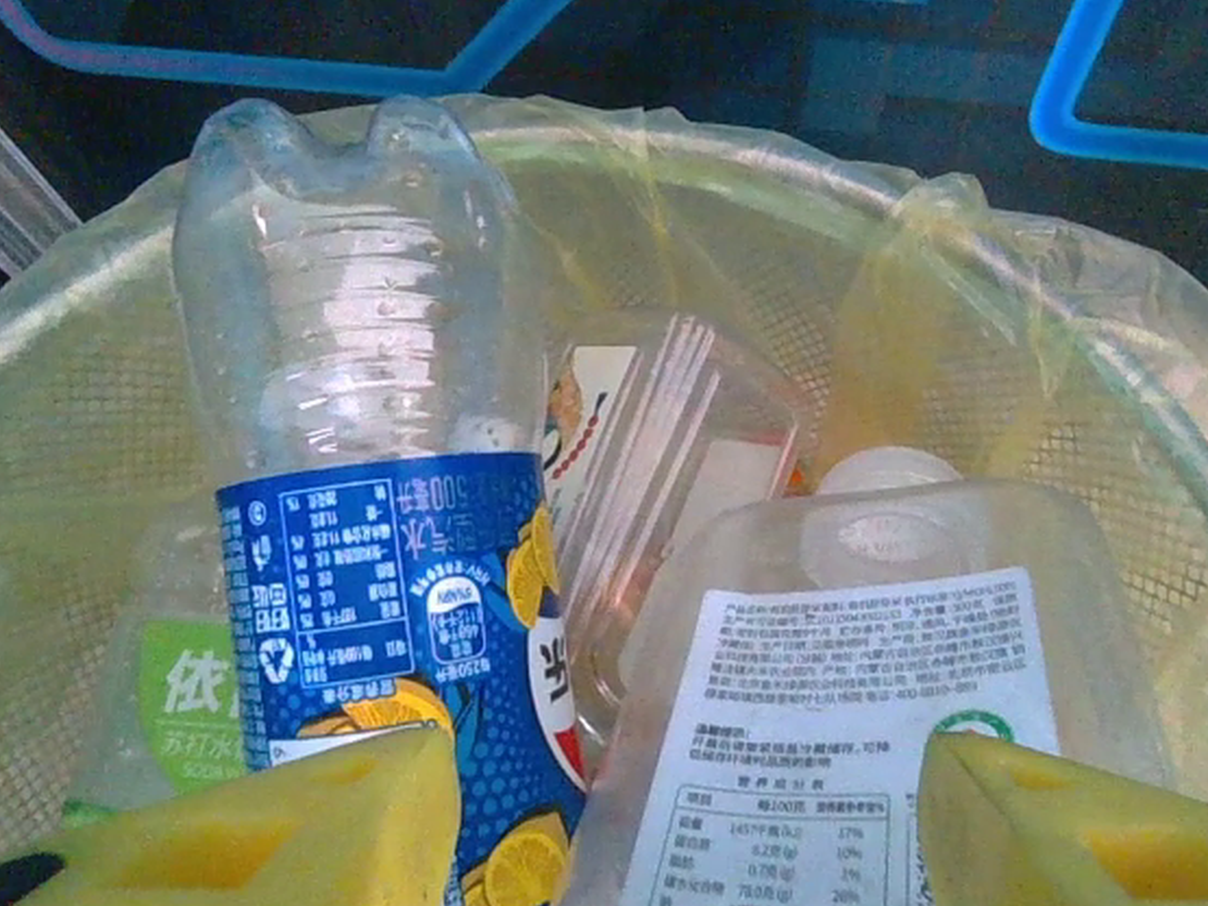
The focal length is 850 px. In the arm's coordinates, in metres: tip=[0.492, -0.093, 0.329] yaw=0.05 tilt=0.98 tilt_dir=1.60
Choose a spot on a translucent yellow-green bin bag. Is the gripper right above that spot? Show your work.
Translucent yellow-green bin bag: pixel (1154, 443)
Where the gripper would land: (680, 808)
Gap right in the image ≈ 0.087 m
Gap up in the image ≈ 0.064 m
Image right, in the arm's axes = (cos(yaw), sin(yaw)) = (cos(0.05), sin(0.05)) = (0.999, 0.050)
Image up, in the arm's axes = (-sin(yaw), cos(yaw)) = (-0.050, 0.999)
Move = gap right × image right + gap up × image up = 0.087 × (0.999, 0.050) + 0.064 × (-0.050, 0.999) = (0.084, 0.068) m
New position = tip + move = (0.492, -0.093) + (0.084, 0.068) = (0.576, -0.025) m
Distance to move = √(0.084² + 0.068²) = 0.108 m
Lined up (within 0.02 m)? 0.108 ≥ 0.02, so no
